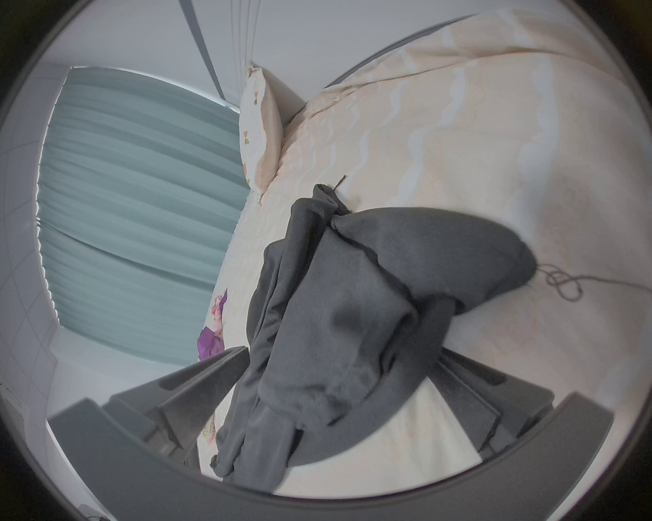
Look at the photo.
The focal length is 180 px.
Estimate how far from the lens the spot at <215, 146> is. Roughly is fine. Say it as you would aloud.
One thousand ninety-seven millimetres.
Does the spot at <239, 329> sit beyond the 570 millimetres mark from the camera? Reply YES or NO.
NO.
is the spot at <168, 284> nearer to camera compared to the spot at <193, 148>
Reply YES or NO.
NO.
From this vantage point, how far off is the spot at <164, 247>? Roughly is fine. Say it as you would aloud.
One thousand two hundred forty-five millimetres.
